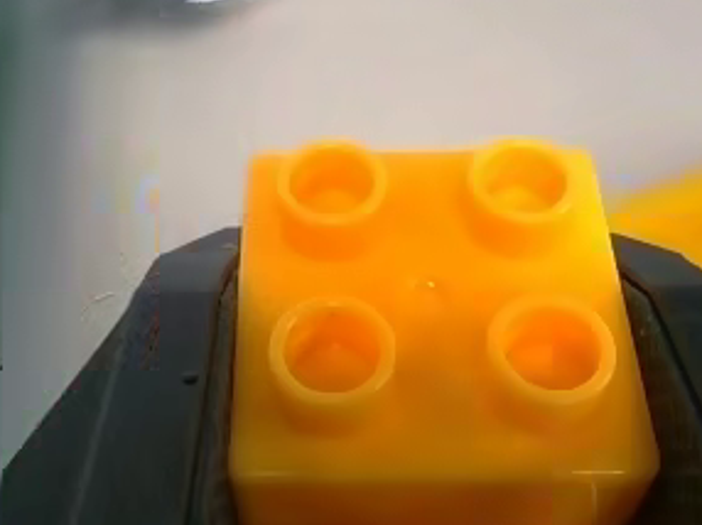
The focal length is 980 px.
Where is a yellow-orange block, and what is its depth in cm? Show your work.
Location: (440, 396)
Endpoints: (237, 355), (632, 350)
Size in pixels = √((632 − 237)² + (355 − 350)²) = 395 px
Real size ≈ 3.1 cm
Depth = focal length × real size ÷ size in pixels = 980 × 3.1 ÷ 395 = 7.7 cm
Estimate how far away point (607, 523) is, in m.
0.075
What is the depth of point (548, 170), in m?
0.087
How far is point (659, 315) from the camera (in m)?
0.076
